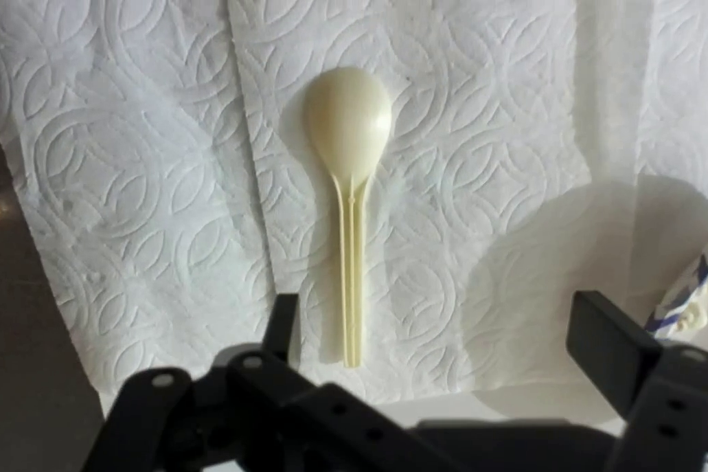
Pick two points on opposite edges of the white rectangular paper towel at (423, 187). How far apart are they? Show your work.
Real size ≈ 17.8 cm
Edges: (263, 206), (631, 163)
Size in the image = √((631 − 263)² + (206 − 163)²) = 371 px
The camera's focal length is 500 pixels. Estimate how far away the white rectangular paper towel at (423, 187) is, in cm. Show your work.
Distance from the camera = focal length × real size ÷ size in the image = 500 × 17.8 ÷ 371 = 24.0 cm
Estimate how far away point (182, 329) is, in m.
0.257
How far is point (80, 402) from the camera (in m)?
1.139
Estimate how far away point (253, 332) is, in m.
0.261
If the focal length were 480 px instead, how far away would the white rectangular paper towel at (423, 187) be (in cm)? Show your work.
Distance from the camera = focal length × real size ÷ size in the image = 480 × 17.8 ÷ 371 = 23.0 cm
